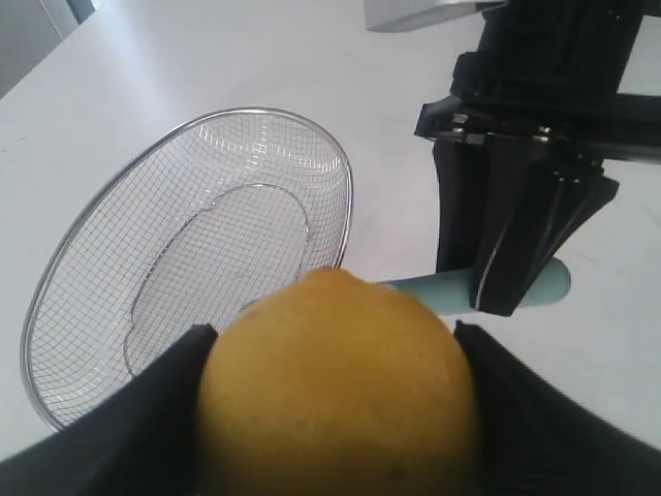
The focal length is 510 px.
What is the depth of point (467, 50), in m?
0.60
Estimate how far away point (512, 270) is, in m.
0.19
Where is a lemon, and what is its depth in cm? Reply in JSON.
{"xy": [336, 389], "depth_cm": 8.2}
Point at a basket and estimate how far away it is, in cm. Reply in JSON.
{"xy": [63, 279], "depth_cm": 39.7}
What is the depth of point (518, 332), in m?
0.40
